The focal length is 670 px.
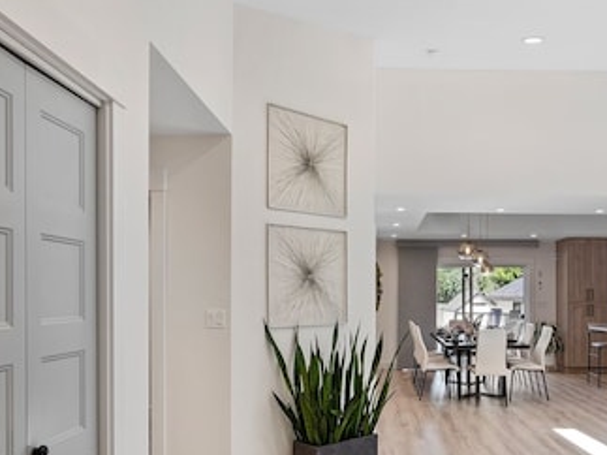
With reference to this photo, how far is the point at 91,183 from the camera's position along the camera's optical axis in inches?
91.1

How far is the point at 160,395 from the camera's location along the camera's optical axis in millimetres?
4067

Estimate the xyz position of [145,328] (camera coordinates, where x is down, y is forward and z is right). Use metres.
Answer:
(0.40, 2.68, -0.61)

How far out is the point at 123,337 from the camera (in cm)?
243

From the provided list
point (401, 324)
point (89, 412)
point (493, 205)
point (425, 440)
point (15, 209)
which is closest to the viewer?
point (15, 209)

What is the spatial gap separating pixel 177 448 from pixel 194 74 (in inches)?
85.5

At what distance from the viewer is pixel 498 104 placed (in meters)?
6.08

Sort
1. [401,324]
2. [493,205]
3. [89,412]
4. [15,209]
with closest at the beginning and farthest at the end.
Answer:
[15,209]
[89,412]
[493,205]
[401,324]

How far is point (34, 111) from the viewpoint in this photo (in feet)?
6.36

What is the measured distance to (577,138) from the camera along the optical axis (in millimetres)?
6120

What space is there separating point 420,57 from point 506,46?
70 centimetres

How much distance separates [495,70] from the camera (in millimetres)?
5953

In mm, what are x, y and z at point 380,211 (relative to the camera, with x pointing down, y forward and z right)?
(-185, 8029, 941)

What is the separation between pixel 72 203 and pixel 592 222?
10.0m

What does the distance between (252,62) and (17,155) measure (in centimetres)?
262

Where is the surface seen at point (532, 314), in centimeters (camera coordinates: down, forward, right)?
(169, 1247, 446)

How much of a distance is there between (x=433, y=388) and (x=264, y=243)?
6.18m

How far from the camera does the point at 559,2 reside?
4.16m

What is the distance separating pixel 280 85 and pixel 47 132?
2555 millimetres

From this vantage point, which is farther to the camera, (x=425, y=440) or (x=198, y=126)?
(x=425, y=440)

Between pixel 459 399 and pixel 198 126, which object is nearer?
pixel 198 126

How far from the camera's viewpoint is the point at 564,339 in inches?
459

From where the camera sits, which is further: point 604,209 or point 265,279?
point 604,209
